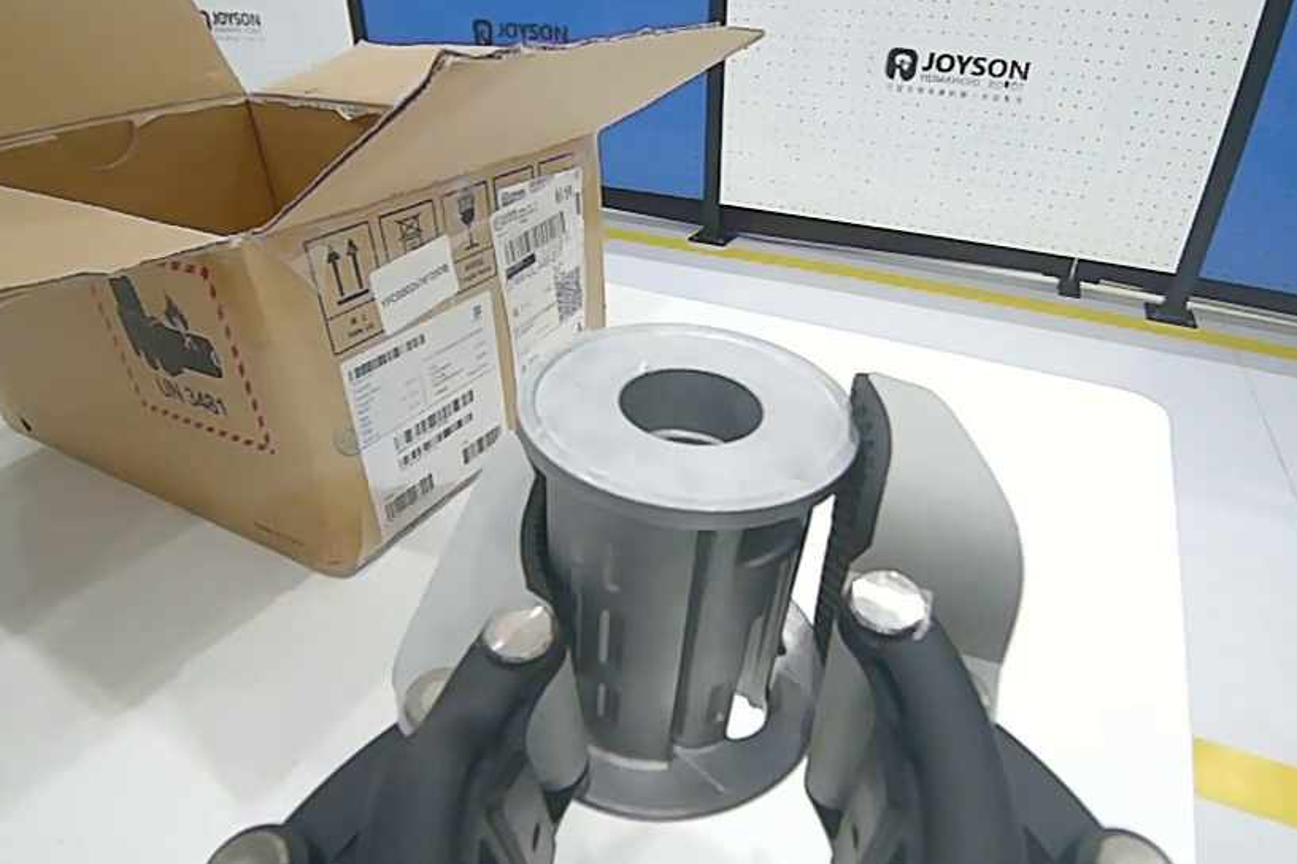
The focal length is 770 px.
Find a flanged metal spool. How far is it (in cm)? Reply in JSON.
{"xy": [689, 453], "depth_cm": 9.4}
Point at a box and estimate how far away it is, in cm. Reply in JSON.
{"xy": [280, 307], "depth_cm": 28.9}
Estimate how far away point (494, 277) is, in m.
0.394
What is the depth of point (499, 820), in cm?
7.6
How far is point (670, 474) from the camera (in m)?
0.091
